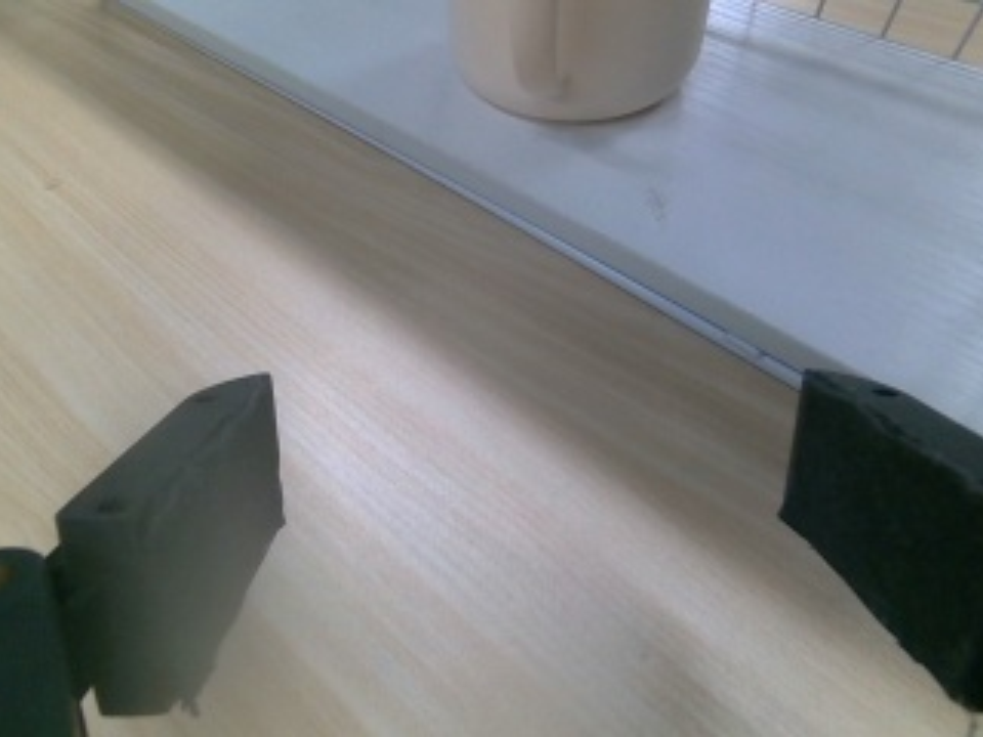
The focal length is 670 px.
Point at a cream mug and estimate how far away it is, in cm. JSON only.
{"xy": [569, 59], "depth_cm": 19.1}
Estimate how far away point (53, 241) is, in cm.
21.3
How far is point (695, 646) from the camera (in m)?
0.133
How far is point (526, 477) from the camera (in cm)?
15.7
